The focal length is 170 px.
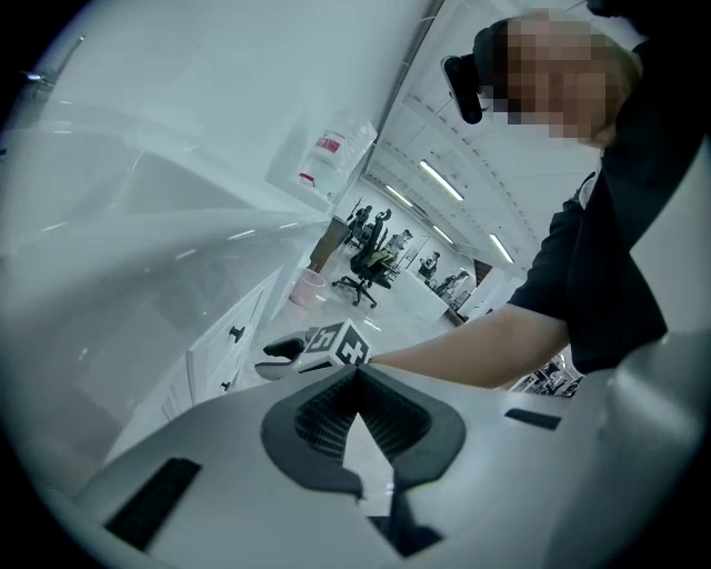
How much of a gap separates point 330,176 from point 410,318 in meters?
2.915

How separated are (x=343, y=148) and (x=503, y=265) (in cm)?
643.1

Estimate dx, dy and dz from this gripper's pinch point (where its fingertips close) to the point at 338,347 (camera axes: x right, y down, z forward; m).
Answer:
(-0.029, 0.023, 0.085)

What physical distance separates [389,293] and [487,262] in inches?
155.68

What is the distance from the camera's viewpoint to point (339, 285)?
2.371 meters

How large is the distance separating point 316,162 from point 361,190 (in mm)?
5028

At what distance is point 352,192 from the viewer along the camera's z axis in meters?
5.128

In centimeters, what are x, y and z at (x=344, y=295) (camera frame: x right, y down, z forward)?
(-14.9, 14.1, 225.3)

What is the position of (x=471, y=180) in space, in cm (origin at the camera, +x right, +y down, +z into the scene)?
(232.8, -210.1, 267.2)

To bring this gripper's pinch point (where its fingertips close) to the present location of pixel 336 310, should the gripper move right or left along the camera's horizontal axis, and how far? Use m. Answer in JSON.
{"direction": "left", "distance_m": 0.221}

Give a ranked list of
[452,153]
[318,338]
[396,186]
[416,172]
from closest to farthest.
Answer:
[318,338] < [452,153] < [416,172] < [396,186]

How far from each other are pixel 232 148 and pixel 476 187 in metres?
4.036

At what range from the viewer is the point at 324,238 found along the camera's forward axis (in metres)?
1.807

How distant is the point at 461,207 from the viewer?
13.181ft

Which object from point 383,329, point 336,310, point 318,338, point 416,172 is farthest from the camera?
point 416,172

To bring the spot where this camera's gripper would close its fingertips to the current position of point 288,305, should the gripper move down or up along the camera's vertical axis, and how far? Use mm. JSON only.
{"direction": "down", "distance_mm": 121}

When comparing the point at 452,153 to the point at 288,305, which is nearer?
the point at 288,305

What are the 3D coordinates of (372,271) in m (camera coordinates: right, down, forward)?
(0.205, -0.158, 2.043)

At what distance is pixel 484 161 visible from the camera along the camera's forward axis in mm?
1960

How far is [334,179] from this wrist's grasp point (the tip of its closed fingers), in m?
0.930

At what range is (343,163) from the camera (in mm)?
760

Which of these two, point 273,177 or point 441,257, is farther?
point 441,257

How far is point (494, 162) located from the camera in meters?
1.814

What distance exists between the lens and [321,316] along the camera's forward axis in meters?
1.517

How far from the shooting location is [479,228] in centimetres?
432.4

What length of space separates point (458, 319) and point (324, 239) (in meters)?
5.119

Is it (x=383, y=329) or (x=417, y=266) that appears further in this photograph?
(x=417, y=266)
